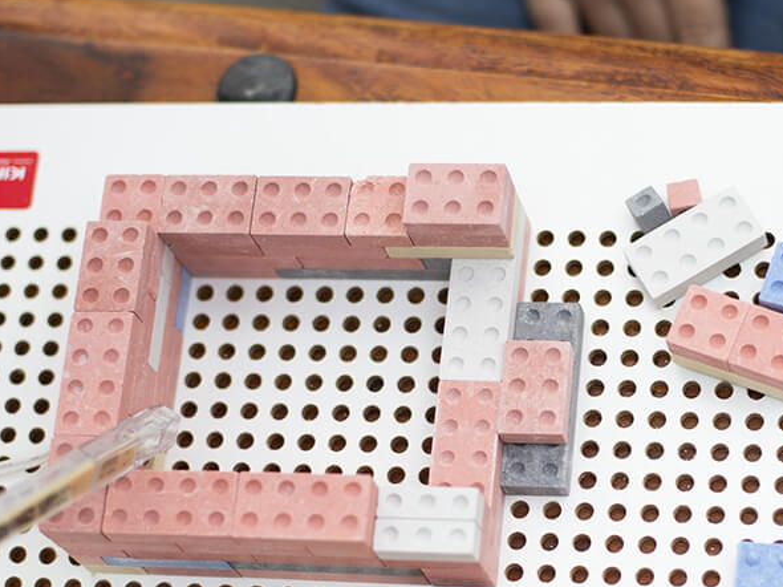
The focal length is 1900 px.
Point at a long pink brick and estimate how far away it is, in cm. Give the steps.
Position in the image: (307, 517)
Edge pixels: (235, 511), (372, 521)
Span in pixels = √((372 − 235)² + (521 − 511)²) = 137 px
Real span ≈ 3.9 cm
Depth = focal length × real span / span in pixels = 1900 × 3.9 / 137 = 54.1 cm
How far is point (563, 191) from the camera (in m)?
0.592
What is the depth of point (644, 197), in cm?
57.9
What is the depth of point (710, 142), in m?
0.590
